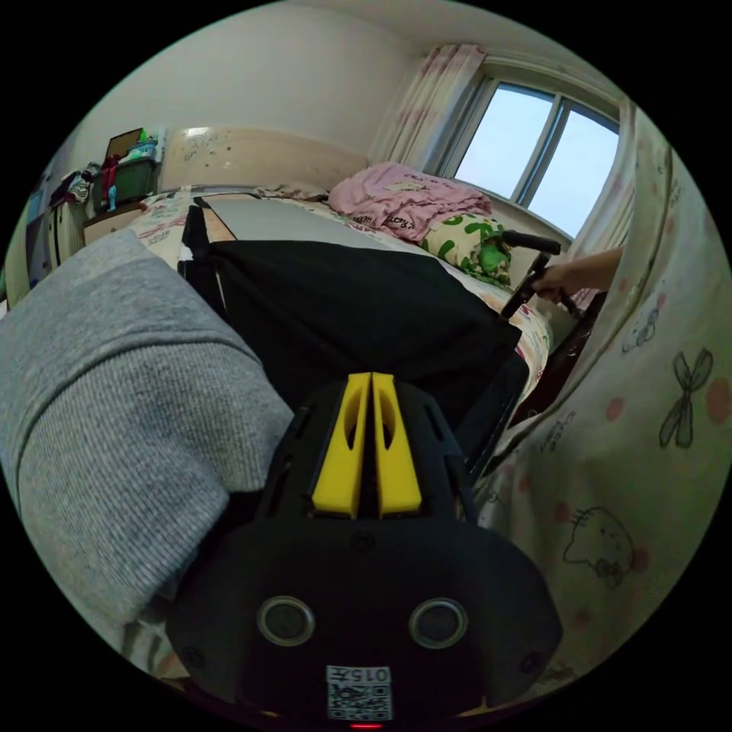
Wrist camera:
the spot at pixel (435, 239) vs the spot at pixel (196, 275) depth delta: 1.0 metres.
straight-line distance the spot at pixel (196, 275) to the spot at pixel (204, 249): 0.2 metres.
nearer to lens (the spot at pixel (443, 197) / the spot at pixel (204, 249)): The spot at pixel (204, 249).
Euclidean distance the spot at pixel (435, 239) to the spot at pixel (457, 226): 0.2 metres.
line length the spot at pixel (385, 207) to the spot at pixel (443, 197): 0.5 metres.
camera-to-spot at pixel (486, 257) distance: 1.4 metres.
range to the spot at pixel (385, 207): 1.4 metres.
